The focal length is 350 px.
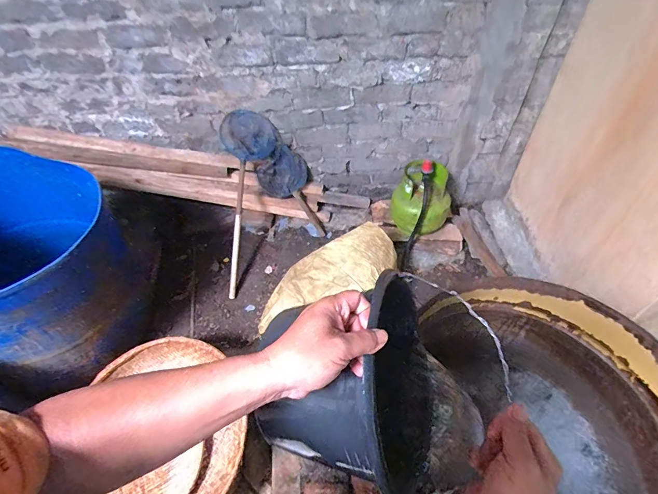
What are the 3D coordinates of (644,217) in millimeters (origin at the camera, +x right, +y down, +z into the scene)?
(899, -84, 995)

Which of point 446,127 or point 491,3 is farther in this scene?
point 446,127

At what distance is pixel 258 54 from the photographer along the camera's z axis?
131.9 centimetres

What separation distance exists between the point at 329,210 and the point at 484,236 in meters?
0.81

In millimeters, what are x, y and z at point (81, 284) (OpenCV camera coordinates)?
(-658, 98, 925)

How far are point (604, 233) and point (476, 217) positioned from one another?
674 mm

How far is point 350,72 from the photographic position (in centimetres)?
135.9

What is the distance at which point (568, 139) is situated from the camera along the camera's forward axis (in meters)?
1.33

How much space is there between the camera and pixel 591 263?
1.24 m

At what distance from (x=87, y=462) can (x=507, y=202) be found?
1926 millimetres

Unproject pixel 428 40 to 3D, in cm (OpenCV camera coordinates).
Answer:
(36.4, -75.8, 127.8)

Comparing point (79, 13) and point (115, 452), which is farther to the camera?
point (79, 13)

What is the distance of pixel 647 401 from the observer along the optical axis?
2.510ft

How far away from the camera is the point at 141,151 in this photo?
1.59 metres

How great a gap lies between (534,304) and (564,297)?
7.1 cm

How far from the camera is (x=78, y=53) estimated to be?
4.271 feet

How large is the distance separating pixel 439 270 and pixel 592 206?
2.100 feet

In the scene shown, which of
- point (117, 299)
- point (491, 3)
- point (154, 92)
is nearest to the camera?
point (117, 299)

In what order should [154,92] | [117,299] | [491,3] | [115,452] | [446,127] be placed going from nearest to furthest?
[115,452]
[117,299]
[491,3]
[154,92]
[446,127]

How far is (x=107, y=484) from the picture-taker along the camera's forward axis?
29.4 centimetres

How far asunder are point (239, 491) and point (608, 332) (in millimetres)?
1197

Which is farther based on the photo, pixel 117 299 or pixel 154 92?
pixel 154 92

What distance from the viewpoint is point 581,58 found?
124.4 centimetres
